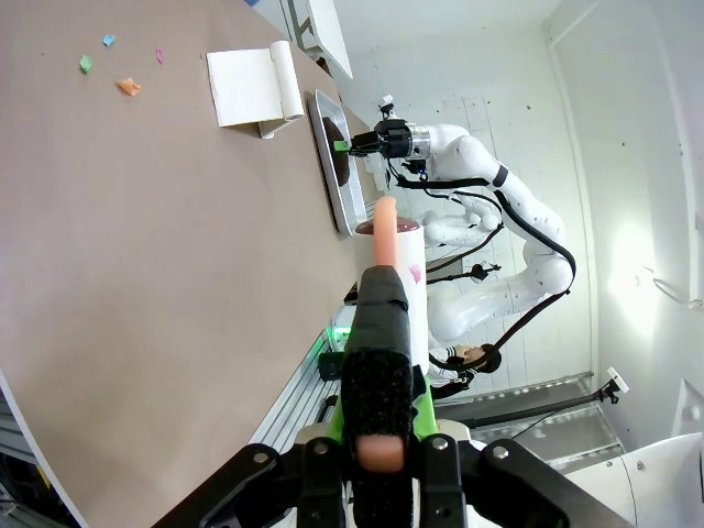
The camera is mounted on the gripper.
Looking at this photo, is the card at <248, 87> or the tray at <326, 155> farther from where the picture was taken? Looks like the tray.
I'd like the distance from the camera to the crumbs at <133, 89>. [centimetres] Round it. I'd estimate 29 centimetres.
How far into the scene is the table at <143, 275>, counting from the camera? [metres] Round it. 0.29 metres.
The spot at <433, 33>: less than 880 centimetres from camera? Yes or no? yes
